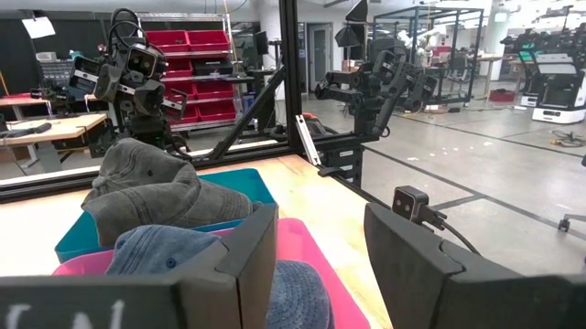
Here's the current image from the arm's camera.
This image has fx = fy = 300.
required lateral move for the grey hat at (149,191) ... left
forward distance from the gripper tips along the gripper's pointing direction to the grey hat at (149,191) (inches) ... 8
